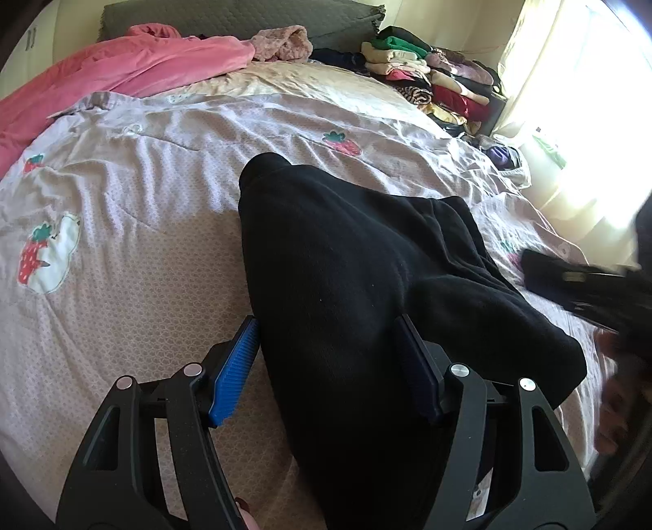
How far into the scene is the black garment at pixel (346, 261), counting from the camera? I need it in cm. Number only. 12.6
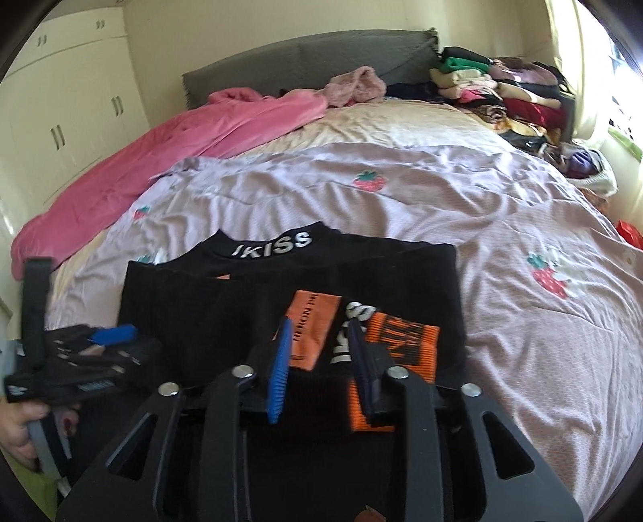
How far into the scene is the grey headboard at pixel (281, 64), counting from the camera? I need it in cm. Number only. 143.2
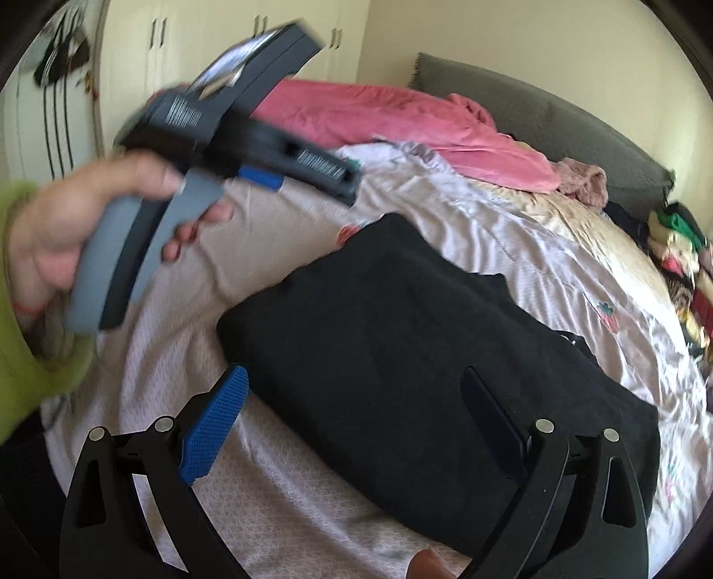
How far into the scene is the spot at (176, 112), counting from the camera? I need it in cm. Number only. 7.7
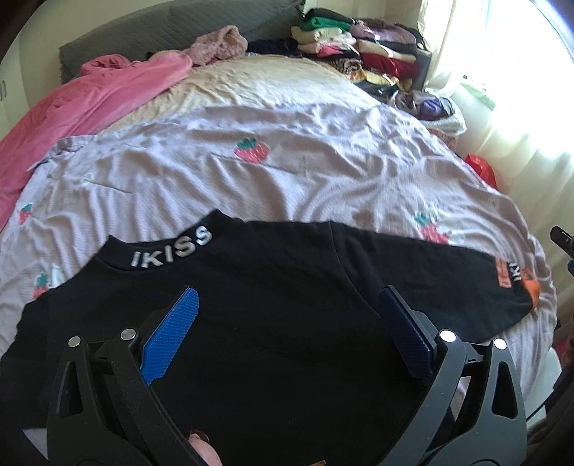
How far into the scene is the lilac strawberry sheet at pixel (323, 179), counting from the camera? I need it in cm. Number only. 29.7
